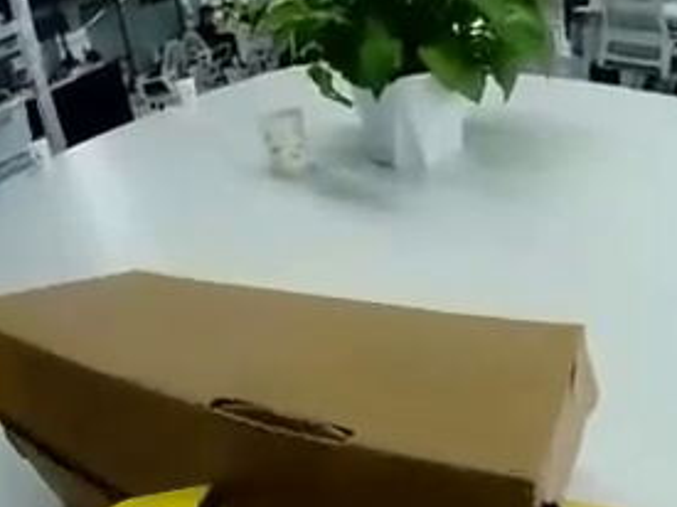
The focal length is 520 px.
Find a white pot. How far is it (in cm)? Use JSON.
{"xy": [414, 119], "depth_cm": 64.4}
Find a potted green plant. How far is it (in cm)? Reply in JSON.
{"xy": [409, 20], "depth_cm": 56.1}
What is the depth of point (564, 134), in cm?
73.0
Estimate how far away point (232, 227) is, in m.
0.61
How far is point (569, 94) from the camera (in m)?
0.94
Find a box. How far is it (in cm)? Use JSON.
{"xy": [382, 449], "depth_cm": 9.8}
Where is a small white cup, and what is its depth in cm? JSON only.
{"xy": [284, 131], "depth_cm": 72.2}
